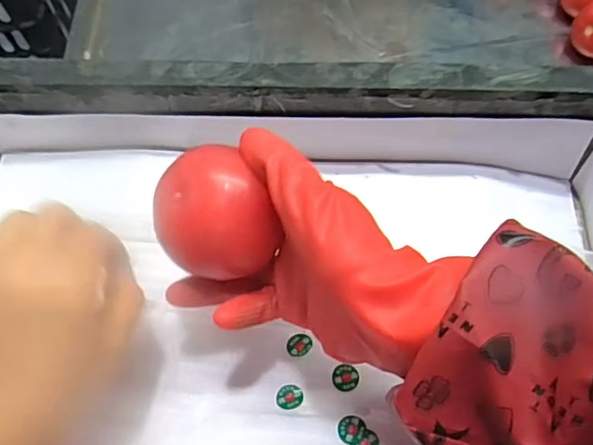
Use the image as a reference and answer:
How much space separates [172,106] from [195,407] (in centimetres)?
19.6

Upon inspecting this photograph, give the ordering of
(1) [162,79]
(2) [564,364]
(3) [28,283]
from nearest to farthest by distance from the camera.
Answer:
(2) [564,364]
(3) [28,283]
(1) [162,79]

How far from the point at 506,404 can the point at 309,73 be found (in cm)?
24.2

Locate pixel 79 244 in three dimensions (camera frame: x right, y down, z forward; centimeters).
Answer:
(-10.5, 1.2, 28.1)

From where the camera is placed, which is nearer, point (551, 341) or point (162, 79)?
point (551, 341)

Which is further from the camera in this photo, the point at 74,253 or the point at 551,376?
the point at 74,253

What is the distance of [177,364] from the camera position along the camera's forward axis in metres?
0.363

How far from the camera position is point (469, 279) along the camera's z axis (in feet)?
0.720

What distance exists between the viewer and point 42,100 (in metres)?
0.402

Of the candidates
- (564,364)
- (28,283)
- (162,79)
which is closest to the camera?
(564,364)

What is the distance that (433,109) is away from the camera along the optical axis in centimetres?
37.0

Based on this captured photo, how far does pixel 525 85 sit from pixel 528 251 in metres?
0.171

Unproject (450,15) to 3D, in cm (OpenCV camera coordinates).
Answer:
(19.7, -26.0, 75.2)

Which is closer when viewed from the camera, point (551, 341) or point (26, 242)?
point (551, 341)

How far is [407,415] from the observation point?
223 millimetres

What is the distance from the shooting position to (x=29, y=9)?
2.897 feet

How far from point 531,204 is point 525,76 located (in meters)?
0.091

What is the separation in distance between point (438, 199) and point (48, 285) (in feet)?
0.841

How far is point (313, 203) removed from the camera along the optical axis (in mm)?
257

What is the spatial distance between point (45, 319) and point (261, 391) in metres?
0.147

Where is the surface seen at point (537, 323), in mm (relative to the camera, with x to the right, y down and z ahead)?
(93, 39, 215)

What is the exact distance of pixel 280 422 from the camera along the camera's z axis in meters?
0.339

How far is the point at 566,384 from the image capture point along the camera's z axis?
0.201 metres
